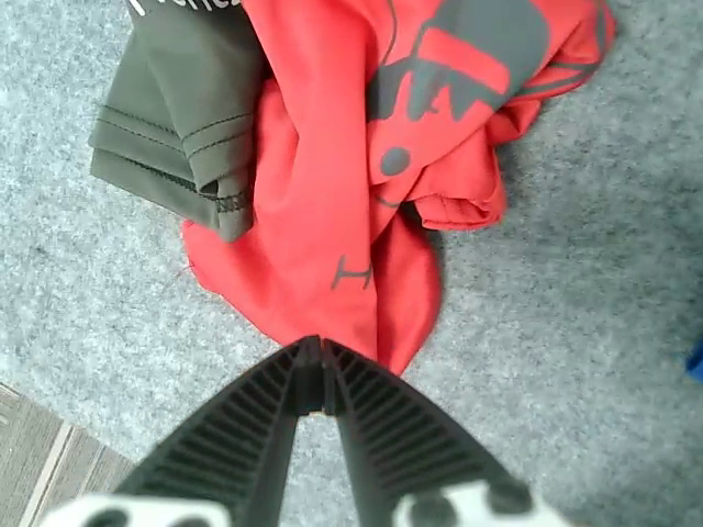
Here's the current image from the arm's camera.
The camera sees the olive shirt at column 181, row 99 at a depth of 7 inches.
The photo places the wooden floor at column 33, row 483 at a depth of 44 inches.
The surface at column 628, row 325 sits 8 inches from the camera.
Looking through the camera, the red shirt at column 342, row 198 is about 7 inches away.
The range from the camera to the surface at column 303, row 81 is 7 inches.
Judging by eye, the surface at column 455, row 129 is 6 inches from the camera.
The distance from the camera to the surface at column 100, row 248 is 10 inches.
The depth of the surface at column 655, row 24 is 8 inches.
